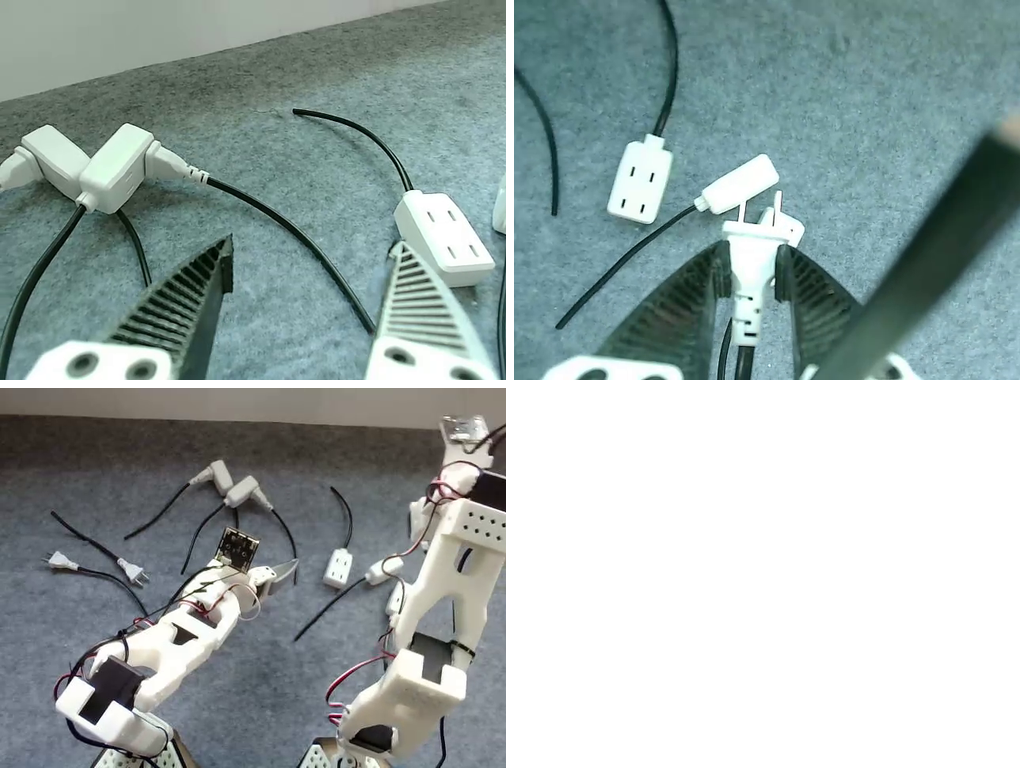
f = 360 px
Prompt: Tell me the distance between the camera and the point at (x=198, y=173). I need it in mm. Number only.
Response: 214

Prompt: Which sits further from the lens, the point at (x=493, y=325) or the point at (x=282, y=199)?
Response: point at (x=282, y=199)

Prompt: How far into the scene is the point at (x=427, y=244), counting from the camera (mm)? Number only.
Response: 178

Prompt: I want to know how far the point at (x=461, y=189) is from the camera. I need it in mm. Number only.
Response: 231

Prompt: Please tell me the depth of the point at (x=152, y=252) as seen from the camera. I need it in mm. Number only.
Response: 198

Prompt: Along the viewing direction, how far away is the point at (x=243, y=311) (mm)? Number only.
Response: 174

